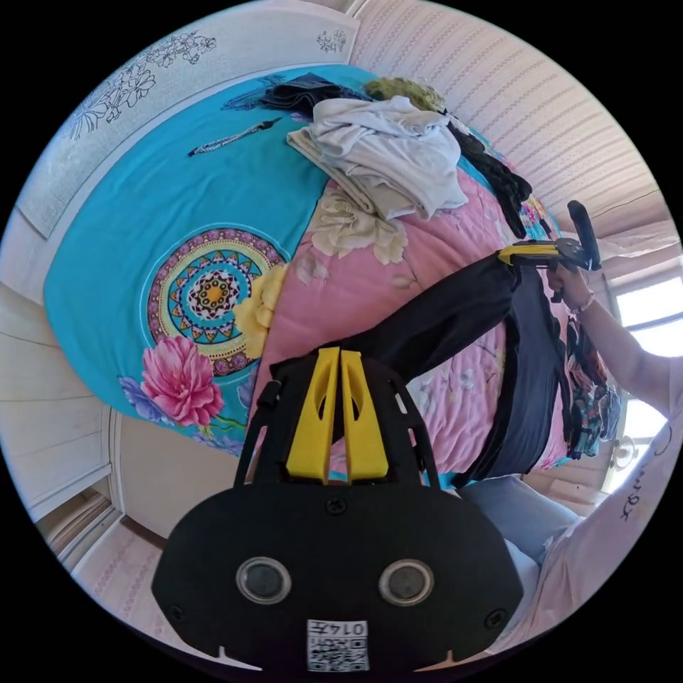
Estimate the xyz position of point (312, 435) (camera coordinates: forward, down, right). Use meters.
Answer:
(0.071, 0.032, -0.012)

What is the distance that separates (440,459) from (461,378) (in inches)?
5.25

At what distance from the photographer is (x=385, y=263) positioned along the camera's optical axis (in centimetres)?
25.0

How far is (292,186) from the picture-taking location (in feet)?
0.782

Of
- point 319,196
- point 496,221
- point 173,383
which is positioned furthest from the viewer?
point 496,221

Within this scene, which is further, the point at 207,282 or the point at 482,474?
the point at 482,474

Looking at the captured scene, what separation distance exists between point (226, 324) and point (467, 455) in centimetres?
41.8

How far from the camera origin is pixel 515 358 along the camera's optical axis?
1.049ft

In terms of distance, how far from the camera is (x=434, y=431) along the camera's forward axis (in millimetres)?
261

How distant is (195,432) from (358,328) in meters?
0.267

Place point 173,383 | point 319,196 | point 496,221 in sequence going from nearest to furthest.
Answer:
point 173,383 → point 319,196 → point 496,221

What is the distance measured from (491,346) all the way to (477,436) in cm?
16.7

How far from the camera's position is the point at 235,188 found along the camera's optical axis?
21.1 cm

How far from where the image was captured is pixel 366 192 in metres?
0.253

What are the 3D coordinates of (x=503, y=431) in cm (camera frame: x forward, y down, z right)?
(29.5, 16.0, 30.8)

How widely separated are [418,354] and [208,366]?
0.245 m

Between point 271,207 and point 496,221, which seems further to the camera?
point 496,221

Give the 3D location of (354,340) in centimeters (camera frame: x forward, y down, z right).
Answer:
(22.0, -0.9, 1.2)

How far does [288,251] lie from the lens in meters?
0.226

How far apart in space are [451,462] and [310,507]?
1.104 ft

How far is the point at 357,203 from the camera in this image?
26.8cm

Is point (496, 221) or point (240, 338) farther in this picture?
point (496, 221)

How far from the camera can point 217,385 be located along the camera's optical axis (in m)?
0.190
